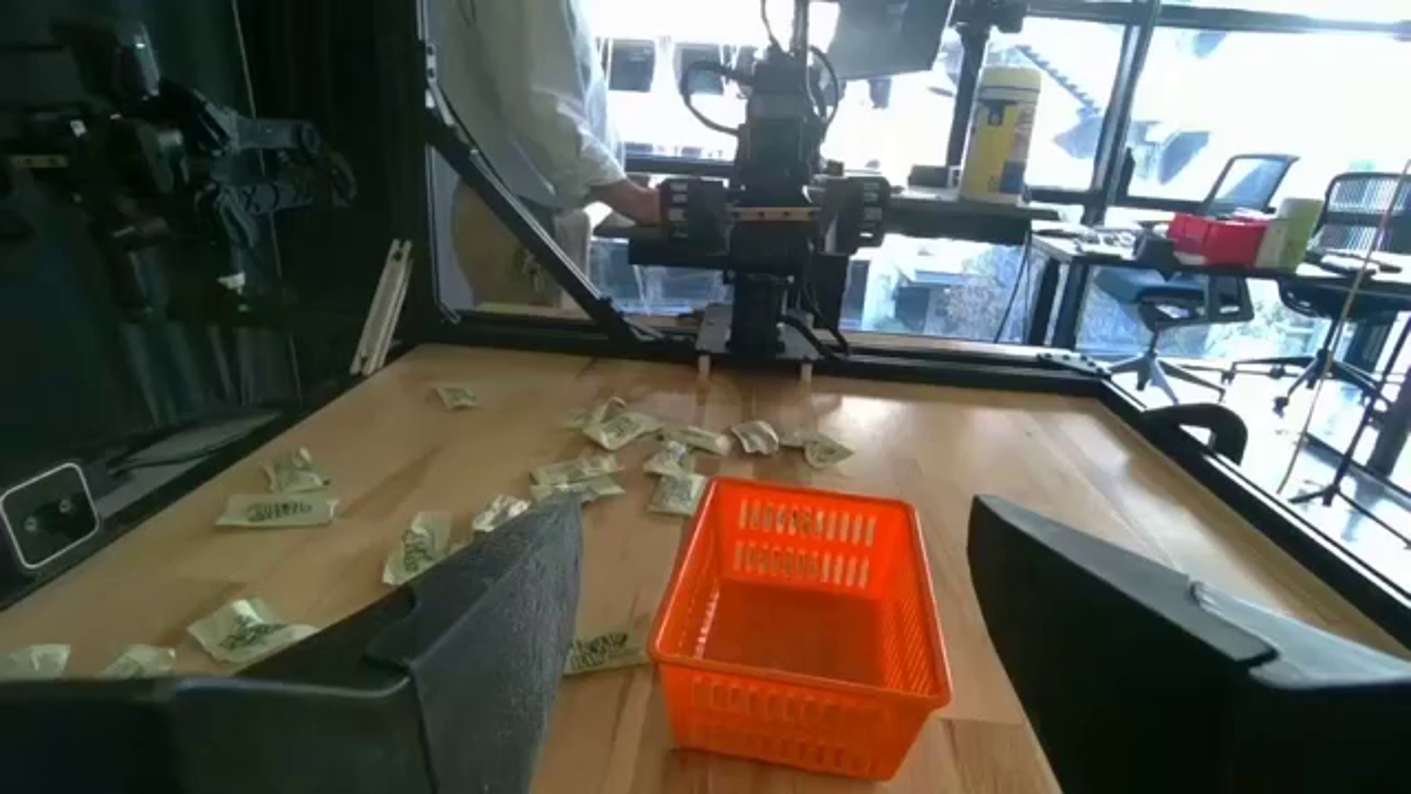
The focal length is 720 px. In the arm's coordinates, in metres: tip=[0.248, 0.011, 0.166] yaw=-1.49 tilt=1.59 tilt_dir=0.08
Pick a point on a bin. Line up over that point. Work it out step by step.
Bin: at (799, 601)
Going straight down, the gripper lands: below the image
Offset right in the image ≈ 0.047 m
Offset up in the image ≈ 0.241 m
Image right, in the arm's axes = (cos(yaw), sin(yaw)) = (cos(-1.49), sin(-1.49)) = (0.081, -0.997)
Image up, in the arm's axes = (-sin(yaw), cos(yaw)) = (0.997, 0.081)
Move = offset right * image right + offset up * image up = 0.047 * (0.081, -0.997) + 0.241 * (0.997, 0.081) = (0.244, -0.027) m
Target = tip + move = (0.248, 0.011) + (0.244, -0.027) = (0.492, -0.016) m
Distance to move = sqrt(0.244^2 + (-0.027)^2) = 0.245 m
Already lined up (within 0.02 m)? 0.245 >= 0.02, so no
